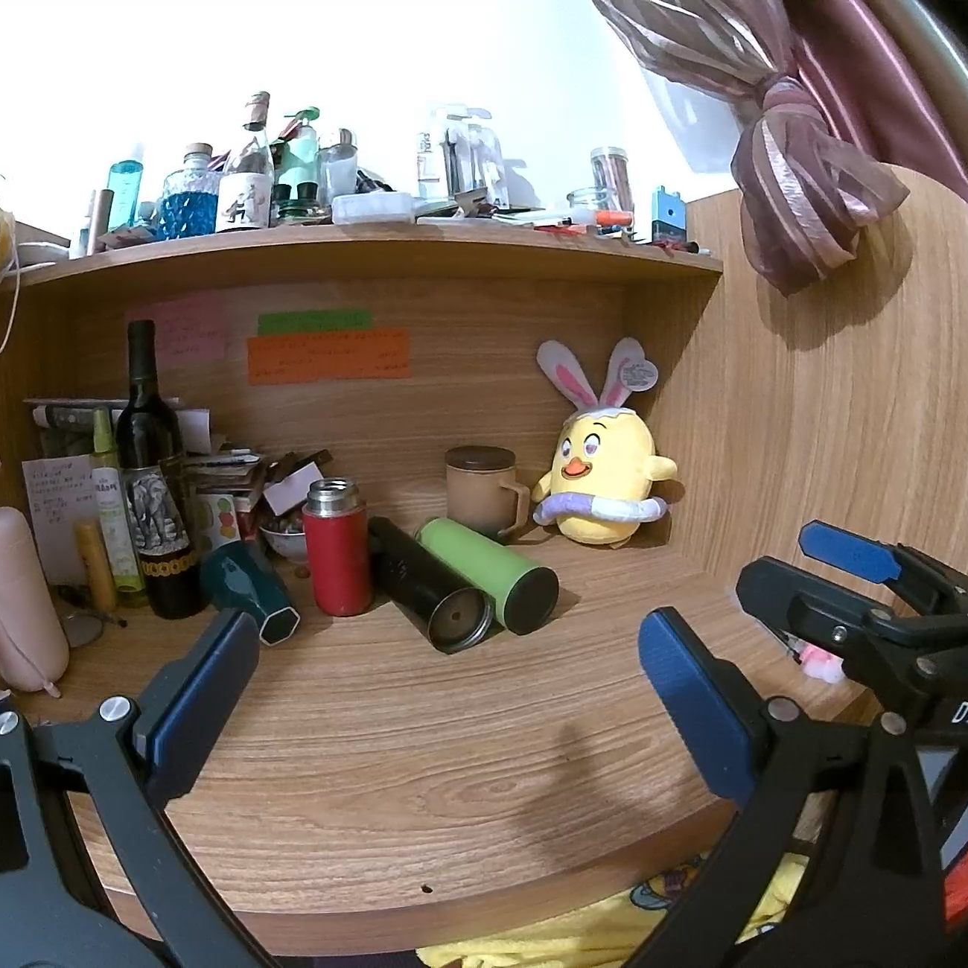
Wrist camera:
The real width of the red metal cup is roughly 5.7 centimeters.
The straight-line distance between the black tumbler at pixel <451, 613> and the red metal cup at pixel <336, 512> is 13.6 centimeters.
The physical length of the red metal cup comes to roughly 13.4 centimeters.
